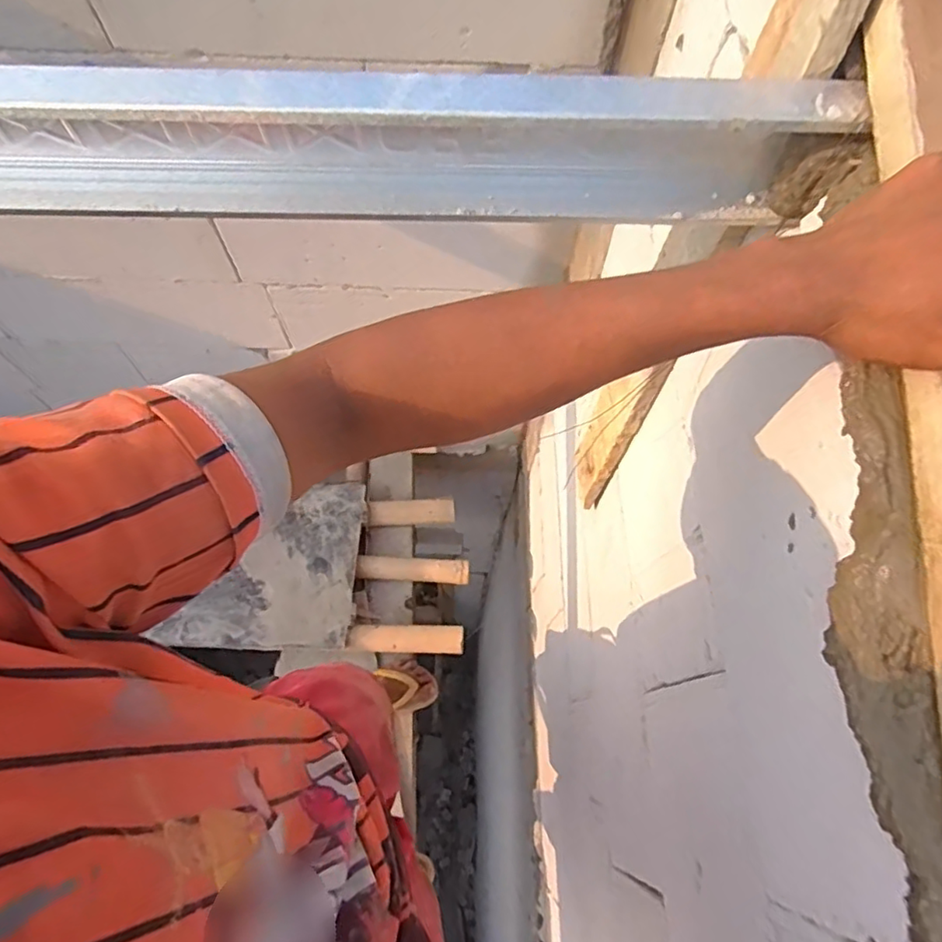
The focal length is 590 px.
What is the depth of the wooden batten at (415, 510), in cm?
147.5
